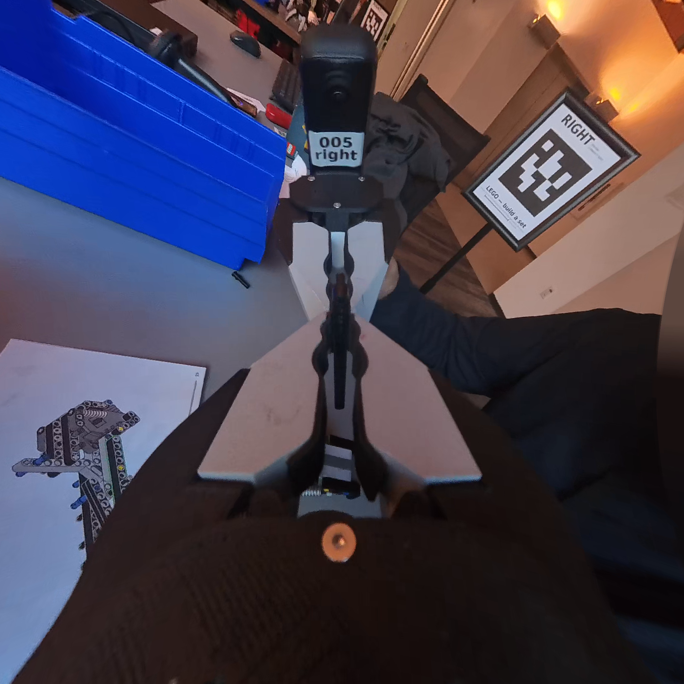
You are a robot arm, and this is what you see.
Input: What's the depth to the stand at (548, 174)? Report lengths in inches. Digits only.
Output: 30.3
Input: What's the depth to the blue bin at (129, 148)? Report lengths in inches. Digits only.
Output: 9.6
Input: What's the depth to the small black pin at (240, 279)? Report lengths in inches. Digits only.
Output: 13.5
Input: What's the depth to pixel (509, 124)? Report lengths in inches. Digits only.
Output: 189.3
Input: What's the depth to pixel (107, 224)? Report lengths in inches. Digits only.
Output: 11.8
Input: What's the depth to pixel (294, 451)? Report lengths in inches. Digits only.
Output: 2.7
